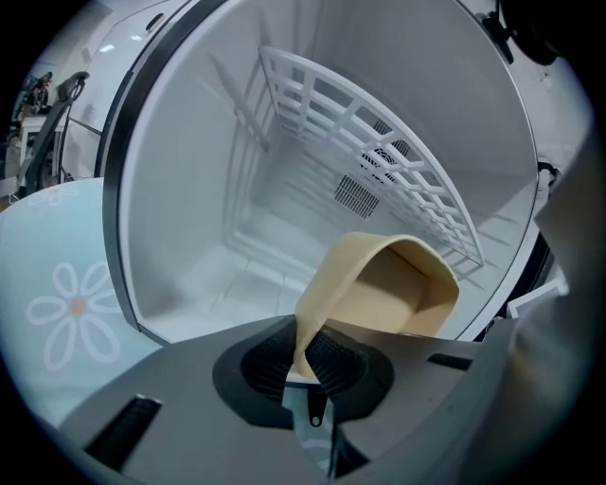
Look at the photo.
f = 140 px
the white slatted shelf at [379, 156] distance from lens:
5 inches.
depth reading for the beige plastic container:
5 inches.
lens-to-spot at [375, 121] distance:
8 inches.
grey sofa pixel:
No grey sofa in this image.
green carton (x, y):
No green carton in this image.
